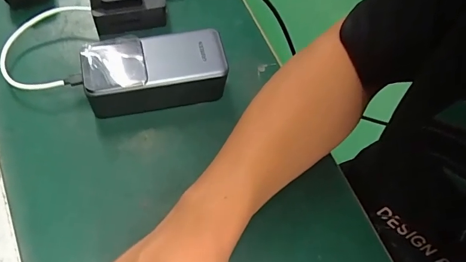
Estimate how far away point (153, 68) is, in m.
0.327
